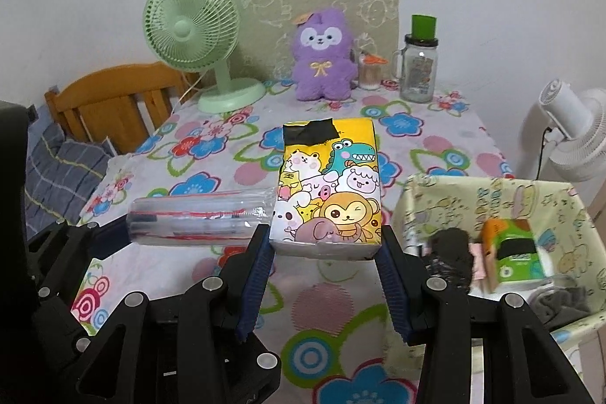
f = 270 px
If you set aside whichever of the yellow cartoon-animal tissue pack seen at (326, 214) and the purple plush toy seen at (324, 69) is farther from the camera, is the purple plush toy seen at (324, 69) what remains?
(1) yes
(2) no
Answer: 2
Suppose a gap were cut just big enough for the yellow cartoon-animal tissue pack seen at (326, 214) to drop through. Could the purple plush toy seen at (324, 69) be dropped through it?
(1) yes
(2) no
Answer: 2
Would it be a mistake to say the purple plush toy seen at (324, 69) is farther from the camera than the yellow cartoon-animal tissue pack seen at (326, 214)?
(1) no
(2) yes
Answer: 1
Would someone be mistaken to describe the yellow cartoon-animal tissue pack seen at (326, 214) as smaller than the purple plush toy seen at (324, 69)?
(1) yes
(2) no
Answer: 2
